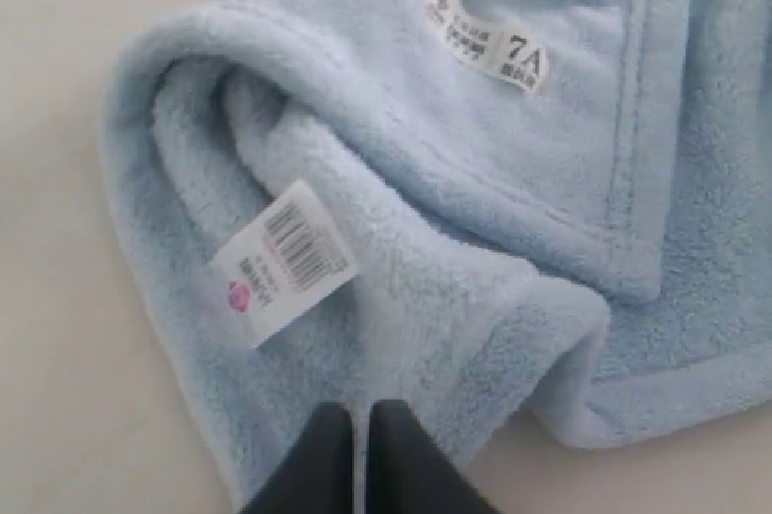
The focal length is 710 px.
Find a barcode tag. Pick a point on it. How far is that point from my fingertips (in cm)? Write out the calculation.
Where the fingertips would meet: pixel (368, 487), depth ≈ 12.0 cm
Barcode tag: pixel (281, 264), depth ≈ 21.0 cm
Forward = object depth - fingertip depth = 21.0 - 12.0 = 9.0 cm
Right of the fingertips ≈ -2.4 cm
Down from the fingertips ≈ -4.1 cm
Total distance = √(forward² + right² + down²) = √(9.0² + (-2.4)² + (-4.1)²) = 10.2 cm
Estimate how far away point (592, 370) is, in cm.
20.7
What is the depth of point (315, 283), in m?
0.21
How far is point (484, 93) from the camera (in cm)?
25.1
